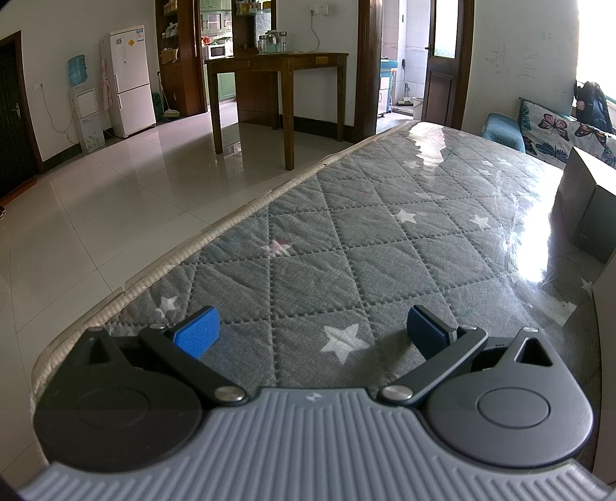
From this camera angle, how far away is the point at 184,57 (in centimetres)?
296.0

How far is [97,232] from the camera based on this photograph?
4.361ft

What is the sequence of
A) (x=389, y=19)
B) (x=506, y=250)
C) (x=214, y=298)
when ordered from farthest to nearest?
1. (x=389, y=19)
2. (x=506, y=250)
3. (x=214, y=298)

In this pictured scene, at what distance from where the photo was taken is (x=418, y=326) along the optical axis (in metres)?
0.132

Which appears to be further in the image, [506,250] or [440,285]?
[506,250]

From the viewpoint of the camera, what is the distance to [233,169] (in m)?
1.924

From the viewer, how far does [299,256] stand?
0.203 m

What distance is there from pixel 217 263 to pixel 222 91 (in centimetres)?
391.8

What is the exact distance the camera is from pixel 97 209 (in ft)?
5.025

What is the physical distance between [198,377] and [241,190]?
1696 mm

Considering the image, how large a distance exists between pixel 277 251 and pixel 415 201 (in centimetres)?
14.4

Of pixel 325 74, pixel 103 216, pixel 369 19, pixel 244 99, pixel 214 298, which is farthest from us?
pixel 244 99

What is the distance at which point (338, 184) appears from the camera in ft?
0.949

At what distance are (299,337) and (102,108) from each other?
4091 millimetres

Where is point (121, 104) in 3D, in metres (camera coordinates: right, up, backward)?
(-2.327, 1.639, -2.588)

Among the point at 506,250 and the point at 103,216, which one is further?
the point at 103,216

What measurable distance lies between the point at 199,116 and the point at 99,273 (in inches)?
113.16

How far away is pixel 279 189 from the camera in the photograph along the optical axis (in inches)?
11.07

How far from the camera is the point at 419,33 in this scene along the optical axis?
3091 mm

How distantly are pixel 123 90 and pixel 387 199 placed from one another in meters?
3.739

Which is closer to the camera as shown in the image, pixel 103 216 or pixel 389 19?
pixel 103 216

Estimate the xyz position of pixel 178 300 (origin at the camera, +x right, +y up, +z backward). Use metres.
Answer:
(-0.088, -0.038, -0.167)

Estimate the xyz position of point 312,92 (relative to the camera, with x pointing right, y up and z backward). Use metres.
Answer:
(-0.024, 1.286, -2.266)
